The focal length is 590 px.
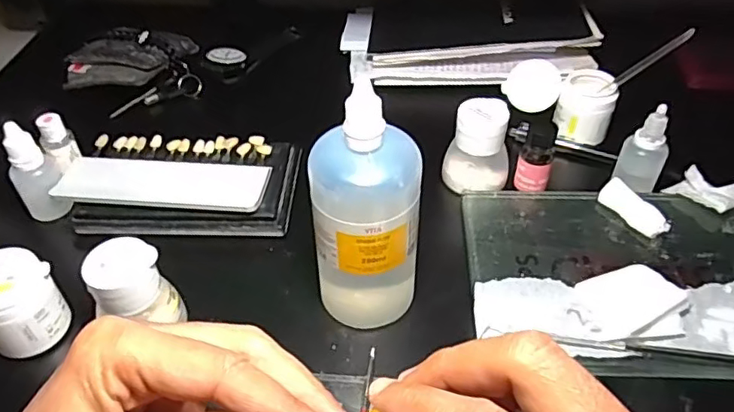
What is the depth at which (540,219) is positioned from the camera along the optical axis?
41.9 cm

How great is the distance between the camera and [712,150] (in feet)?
1.656

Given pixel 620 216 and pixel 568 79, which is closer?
pixel 620 216

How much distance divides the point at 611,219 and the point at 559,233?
41mm

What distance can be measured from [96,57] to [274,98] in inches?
6.56

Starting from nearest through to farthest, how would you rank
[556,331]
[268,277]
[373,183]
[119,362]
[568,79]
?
1. [119,362]
2. [373,183]
3. [556,331]
4. [268,277]
5. [568,79]

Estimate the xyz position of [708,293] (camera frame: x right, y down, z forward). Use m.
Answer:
(0.209, 0.054, 0.359)

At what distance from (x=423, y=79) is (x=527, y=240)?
0.215 m

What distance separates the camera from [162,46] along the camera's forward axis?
0.546 m

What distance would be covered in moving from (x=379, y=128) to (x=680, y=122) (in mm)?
365

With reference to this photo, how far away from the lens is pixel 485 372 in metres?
0.183

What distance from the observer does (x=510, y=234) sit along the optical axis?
411 mm

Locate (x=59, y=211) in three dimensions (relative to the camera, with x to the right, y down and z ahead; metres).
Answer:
(-0.231, 0.004, 0.439)

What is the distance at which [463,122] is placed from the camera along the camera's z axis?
430 millimetres

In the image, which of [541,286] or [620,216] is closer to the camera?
[541,286]

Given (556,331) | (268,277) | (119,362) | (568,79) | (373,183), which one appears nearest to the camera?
(119,362)

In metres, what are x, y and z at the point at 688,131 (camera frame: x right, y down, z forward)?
(0.283, -0.066, 0.517)

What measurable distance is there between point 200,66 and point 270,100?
0.077 m

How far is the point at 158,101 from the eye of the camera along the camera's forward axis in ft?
1.794

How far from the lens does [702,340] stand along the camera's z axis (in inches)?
13.48

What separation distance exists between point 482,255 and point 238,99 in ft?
1.010

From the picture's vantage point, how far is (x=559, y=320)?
350 mm
